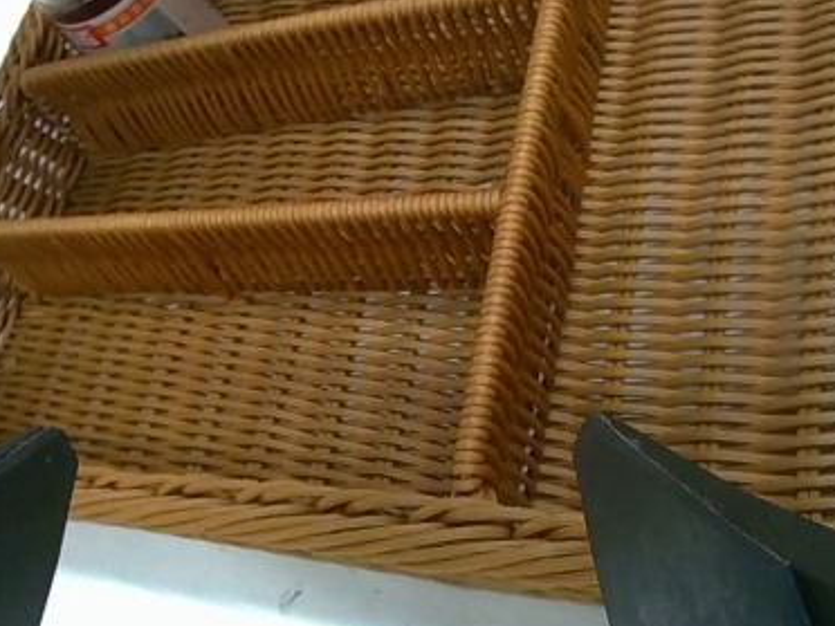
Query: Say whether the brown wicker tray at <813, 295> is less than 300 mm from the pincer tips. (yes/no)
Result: yes
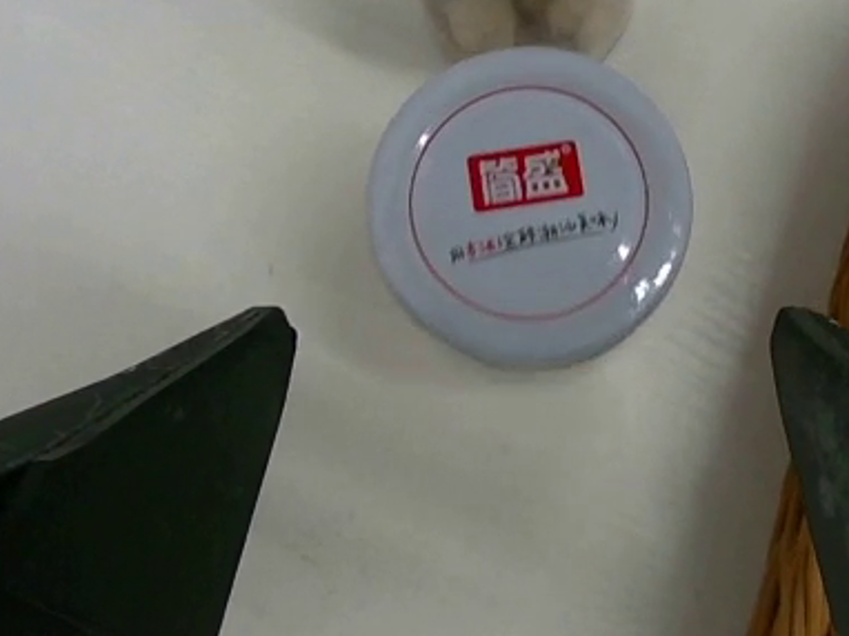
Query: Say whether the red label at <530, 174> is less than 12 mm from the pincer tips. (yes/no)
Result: no
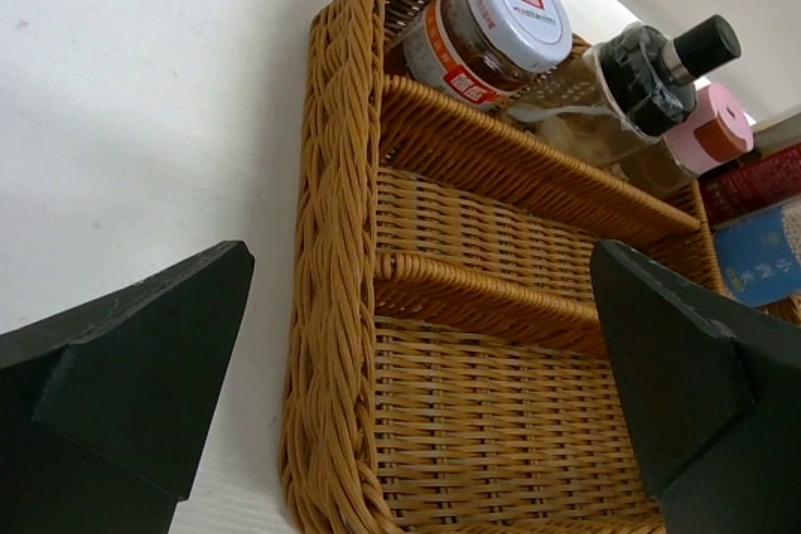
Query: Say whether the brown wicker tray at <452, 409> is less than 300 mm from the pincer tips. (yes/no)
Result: yes
